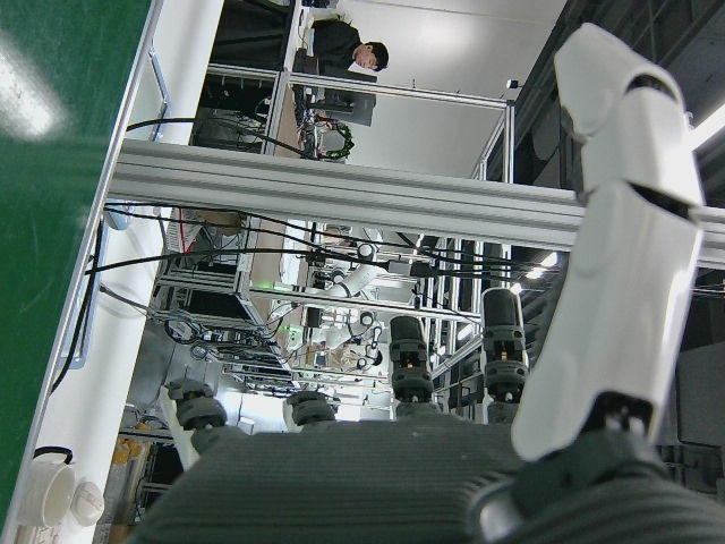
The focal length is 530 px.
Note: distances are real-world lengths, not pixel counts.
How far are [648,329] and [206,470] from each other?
5.58 inches

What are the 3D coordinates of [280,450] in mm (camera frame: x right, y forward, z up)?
(-27, 168, -56)

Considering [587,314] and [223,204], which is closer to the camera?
[587,314]

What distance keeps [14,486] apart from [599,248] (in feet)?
1.22

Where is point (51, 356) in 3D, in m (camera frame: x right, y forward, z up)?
(-0.219, 0.367, -0.056)

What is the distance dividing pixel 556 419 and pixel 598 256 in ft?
0.18

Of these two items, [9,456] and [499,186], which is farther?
[499,186]

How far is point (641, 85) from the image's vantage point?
0.666 feet

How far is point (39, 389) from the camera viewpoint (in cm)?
35.5

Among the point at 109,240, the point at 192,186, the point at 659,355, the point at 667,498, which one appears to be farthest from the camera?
the point at 109,240

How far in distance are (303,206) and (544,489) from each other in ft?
1.40

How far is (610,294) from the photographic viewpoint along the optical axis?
16.8 cm

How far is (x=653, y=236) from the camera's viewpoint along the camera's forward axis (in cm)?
16.8

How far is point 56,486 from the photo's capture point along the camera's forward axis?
2.510 feet

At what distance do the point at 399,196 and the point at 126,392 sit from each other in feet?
2.98

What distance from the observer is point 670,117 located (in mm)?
191

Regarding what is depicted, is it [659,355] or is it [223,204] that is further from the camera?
[223,204]

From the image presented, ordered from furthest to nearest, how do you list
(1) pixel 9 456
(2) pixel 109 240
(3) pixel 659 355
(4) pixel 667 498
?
(2) pixel 109 240 → (1) pixel 9 456 → (3) pixel 659 355 → (4) pixel 667 498

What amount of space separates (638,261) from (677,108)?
0.07 metres

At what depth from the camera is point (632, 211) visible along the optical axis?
0.566ft

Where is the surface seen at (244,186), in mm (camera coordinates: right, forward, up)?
(-121, 531, 90)

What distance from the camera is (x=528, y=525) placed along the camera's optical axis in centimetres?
13.2

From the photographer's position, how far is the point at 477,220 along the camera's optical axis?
0.55m
